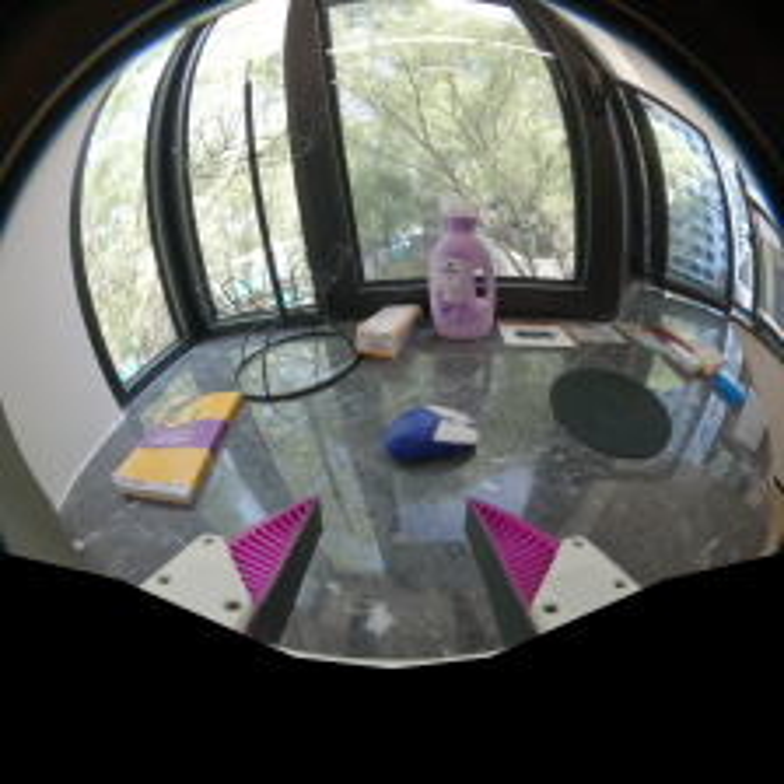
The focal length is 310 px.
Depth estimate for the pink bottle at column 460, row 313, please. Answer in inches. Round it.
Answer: Roughly 22 in.
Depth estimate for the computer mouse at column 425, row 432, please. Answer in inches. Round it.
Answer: Roughly 13 in.
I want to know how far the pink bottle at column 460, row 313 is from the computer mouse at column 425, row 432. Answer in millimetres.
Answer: It comes to 316 mm.
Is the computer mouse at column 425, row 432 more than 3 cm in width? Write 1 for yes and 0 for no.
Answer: 1
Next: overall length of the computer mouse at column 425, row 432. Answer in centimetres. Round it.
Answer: Best guess, 10 cm.
